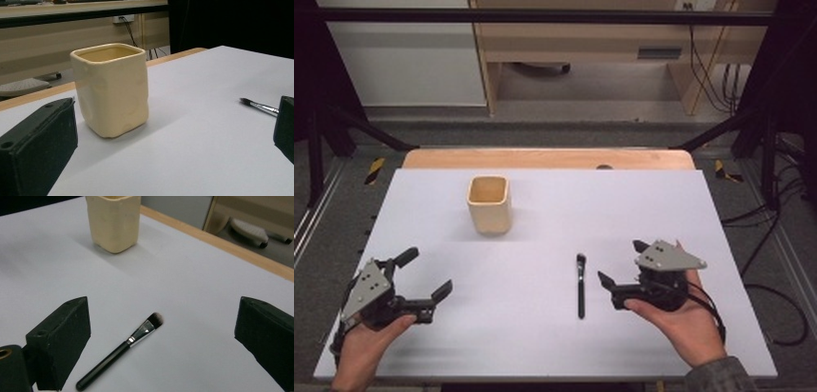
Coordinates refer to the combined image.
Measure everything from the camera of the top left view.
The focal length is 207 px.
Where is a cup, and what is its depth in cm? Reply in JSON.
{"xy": [111, 89], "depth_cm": 24.4}
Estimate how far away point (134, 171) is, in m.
0.229
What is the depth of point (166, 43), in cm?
198.0
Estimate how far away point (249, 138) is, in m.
0.275
